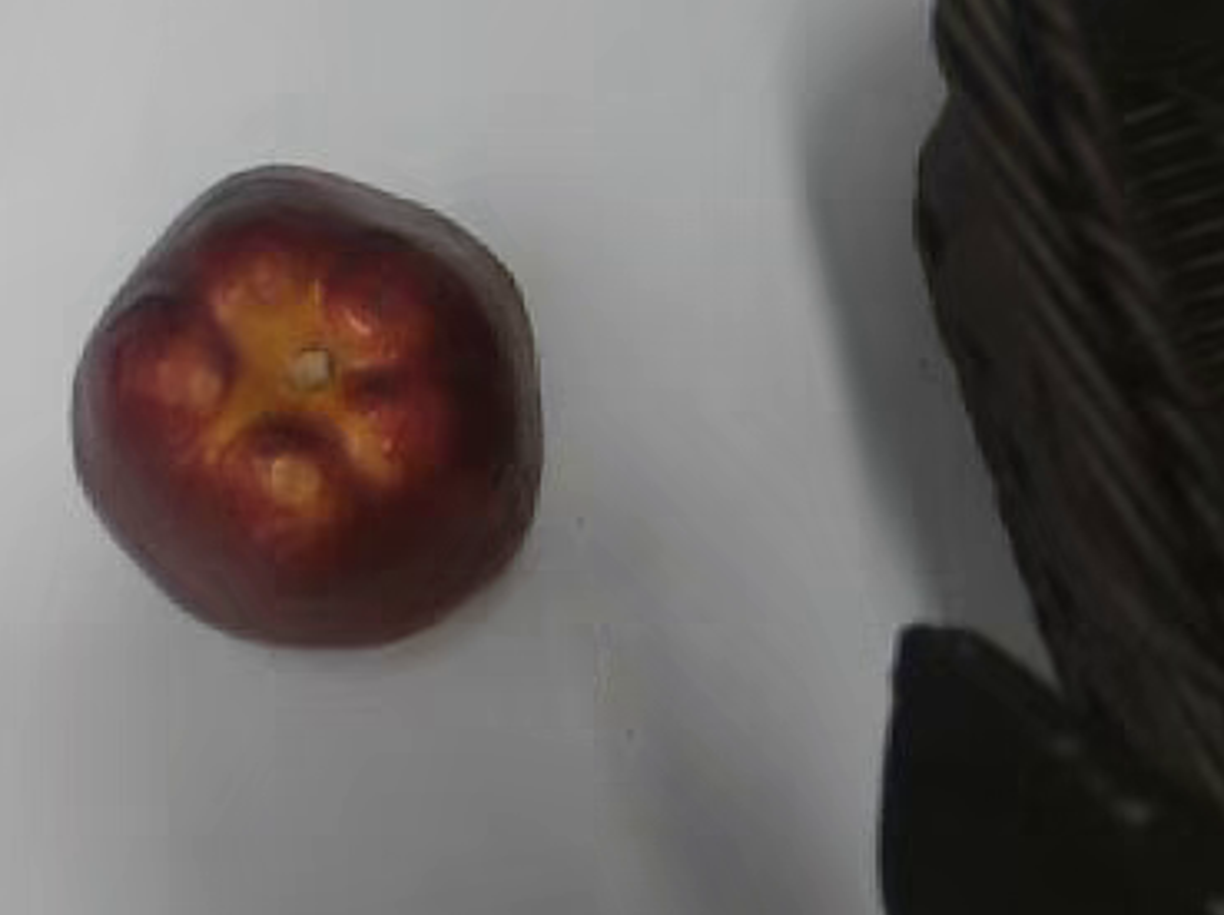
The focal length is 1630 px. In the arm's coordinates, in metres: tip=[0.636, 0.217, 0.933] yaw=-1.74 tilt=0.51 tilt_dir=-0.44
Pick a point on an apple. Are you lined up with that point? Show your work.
Apple: at (306, 409)
Where the gripper would land: (281, 617)
Error right in the image: about 0.002 m
Error up in the image: about 0.029 m
Image right, in the arm's axes = (cos(yaw), sin(yaw)) = (cos(-1.74), sin(-1.74)) = (-0.168, -0.986)
Image up, in the arm's axes = (-sin(yaw), cos(yaw)) = (0.986, -0.168)
Move = error right * image right + error up * image up = 0.002 * (-0.168, -0.986) + 0.029 * (0.986, -0.168) = (0.028, -0.007) m
Goal = tip + move = (0.636, 0.217) + (0.028, -0.007) = (0.664, 0.210) m
Distance to move = sqrt(0.028^2 + (-0.007)^2) = 0.029 m
Lined up (within 0.02 m)? 0.029 >= 0.02, so no
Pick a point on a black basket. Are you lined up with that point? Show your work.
Black basket: at (1179, 227)
Where the gripper would land: (281, 617)
Error right in the image: about 0.179 m
Error up in the image: about 0.071 m
Image right, in the arm's axes = (cos(yaw), sin(yaw)) = (cos(-1.74), sin(-1.74)) = (-0.168, -0.986)
Image up, in the arm's axes = (-sin(yaw), cos(yaw)) = (0.986, -0.168)
Move = error right * image right + error up * image up = 0.179 * (-0.168, -0.986) + 0.071 * (0.986, -0.168) = (0.040, -0.188) m
Goal = tip + move = (0.636, 0.217) + (0.040, -0.188) = (0.676, 0.029) m
Distance to move = sqrt(0.040^2 + (-0.188)^2) = 0.192 m
Lined up (within 0.02 m)? 0.192 >= 0.02, so no
